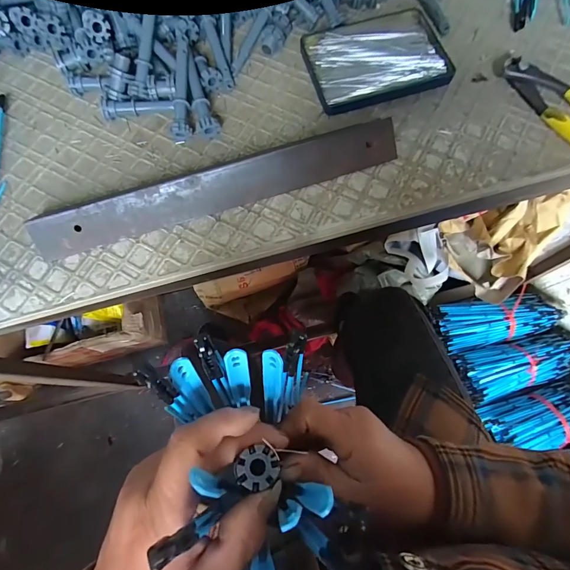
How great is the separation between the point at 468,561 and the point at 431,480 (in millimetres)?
51

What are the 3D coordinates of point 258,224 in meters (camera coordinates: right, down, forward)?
(-0.023, -0.053, 0.309)

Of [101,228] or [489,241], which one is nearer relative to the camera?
[101,228]

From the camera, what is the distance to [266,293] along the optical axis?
3.376 feet

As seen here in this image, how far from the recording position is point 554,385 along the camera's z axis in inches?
33.56

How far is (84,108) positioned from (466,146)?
36.7cm

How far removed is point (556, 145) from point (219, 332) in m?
0.72

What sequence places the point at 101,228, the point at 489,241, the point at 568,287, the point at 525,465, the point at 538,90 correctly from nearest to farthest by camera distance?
the point at 525,465 < the point at 101,228 < the point at 538,90 < the point at 489,241 < the point at 568,287

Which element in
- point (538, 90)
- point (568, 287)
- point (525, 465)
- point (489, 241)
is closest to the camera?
point (525, 465)

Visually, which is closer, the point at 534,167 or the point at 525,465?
the point at 525,465

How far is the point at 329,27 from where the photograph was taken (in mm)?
358

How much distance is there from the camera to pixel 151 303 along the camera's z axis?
0.95m

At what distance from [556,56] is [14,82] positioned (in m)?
0.54

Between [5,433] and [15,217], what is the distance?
96.2 centimetres

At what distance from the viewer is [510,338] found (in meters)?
0.85

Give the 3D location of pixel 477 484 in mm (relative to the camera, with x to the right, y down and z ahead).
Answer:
(128, 133, 234)

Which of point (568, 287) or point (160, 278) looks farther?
point (568, 287)

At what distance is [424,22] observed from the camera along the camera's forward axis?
0.36 m

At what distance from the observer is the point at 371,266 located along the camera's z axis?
92.8 centimetres

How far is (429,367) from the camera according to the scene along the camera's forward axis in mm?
433

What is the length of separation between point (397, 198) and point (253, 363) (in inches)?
32.38

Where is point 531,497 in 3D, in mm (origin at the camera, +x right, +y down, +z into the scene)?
(163, 141, 232)

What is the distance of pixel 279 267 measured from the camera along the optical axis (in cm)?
98.5
